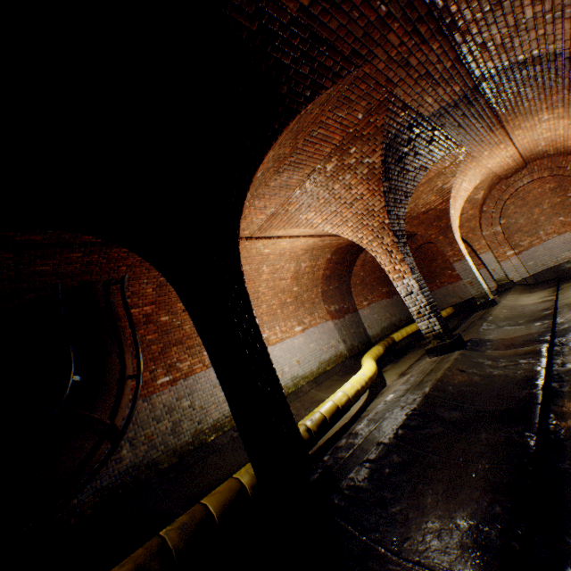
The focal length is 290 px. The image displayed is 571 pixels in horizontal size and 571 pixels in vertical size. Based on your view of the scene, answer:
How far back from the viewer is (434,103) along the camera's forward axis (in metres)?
5.06

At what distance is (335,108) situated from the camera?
4312 millimetres

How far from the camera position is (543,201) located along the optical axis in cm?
1215

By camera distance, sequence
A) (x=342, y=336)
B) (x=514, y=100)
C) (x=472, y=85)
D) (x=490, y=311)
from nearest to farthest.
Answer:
1. (x=472, y=85)
2. (x=514, y=100)
3. (x=490, y=311)
4. (x=342, y=336)

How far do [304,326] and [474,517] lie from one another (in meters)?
8.64

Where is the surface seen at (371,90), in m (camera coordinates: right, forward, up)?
(1.29, 4.28, 2.92)

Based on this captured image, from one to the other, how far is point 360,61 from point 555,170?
12910 millimetres

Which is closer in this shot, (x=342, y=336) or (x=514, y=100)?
(x=514, y=100)

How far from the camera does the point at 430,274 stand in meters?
16.0

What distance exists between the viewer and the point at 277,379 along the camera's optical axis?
9.98ft

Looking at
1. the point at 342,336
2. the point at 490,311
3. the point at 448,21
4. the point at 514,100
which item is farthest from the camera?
the point at 342,336

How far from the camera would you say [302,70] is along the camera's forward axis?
336 cm

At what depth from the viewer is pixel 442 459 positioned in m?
2.98

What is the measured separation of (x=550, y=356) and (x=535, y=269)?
10.5 m

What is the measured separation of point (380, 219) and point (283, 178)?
2450mm

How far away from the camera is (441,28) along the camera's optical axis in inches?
148

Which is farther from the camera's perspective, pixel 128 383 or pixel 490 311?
pixel 490 311

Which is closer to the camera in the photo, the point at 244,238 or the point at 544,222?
the point at 244,238

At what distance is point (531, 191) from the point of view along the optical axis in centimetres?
1238

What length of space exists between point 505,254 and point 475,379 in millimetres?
11242

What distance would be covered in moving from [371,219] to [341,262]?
615 cm

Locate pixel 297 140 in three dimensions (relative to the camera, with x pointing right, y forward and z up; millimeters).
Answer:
(192, 4562, 2317)

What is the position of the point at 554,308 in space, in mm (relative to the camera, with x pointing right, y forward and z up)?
(7063, 7496, -597)
